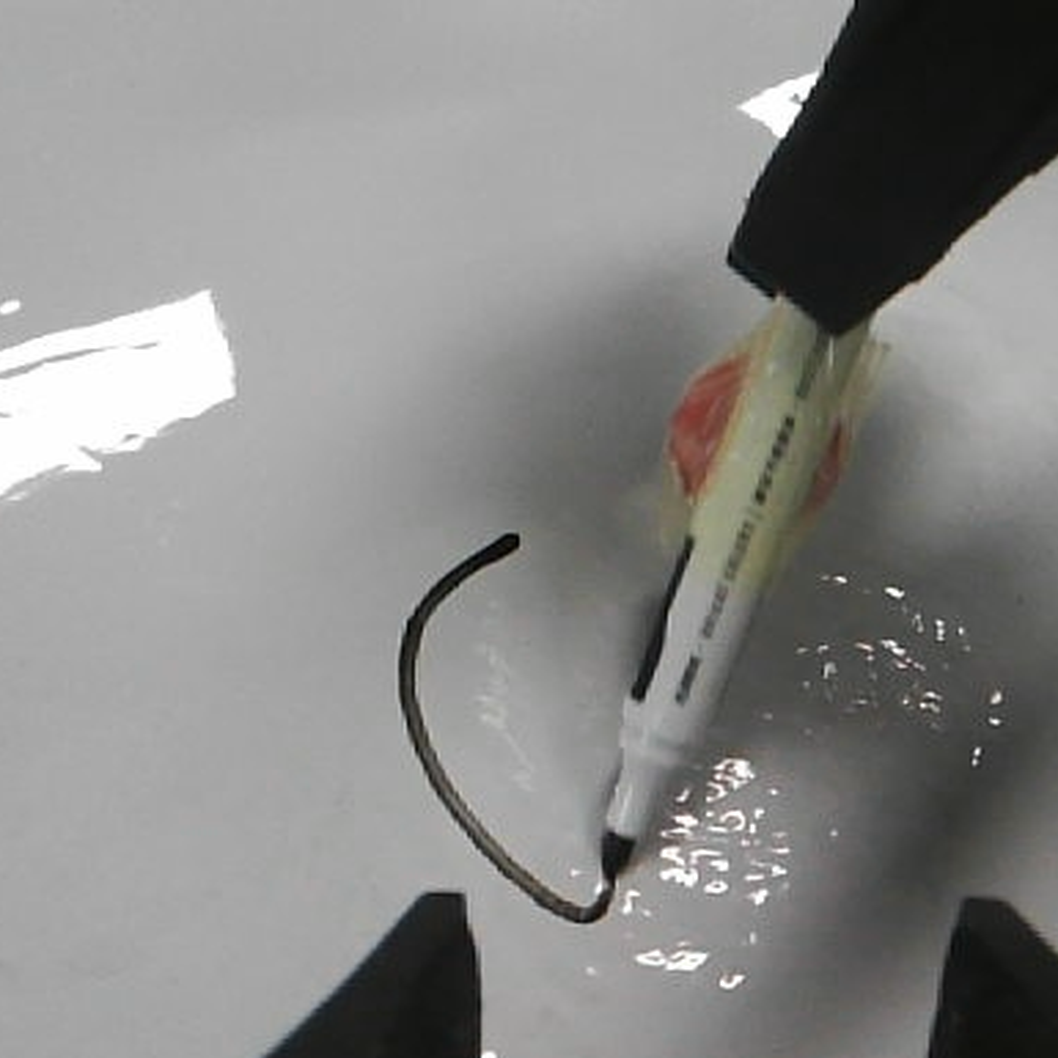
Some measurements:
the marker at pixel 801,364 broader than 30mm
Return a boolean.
false
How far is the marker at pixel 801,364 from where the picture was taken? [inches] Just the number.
8.5
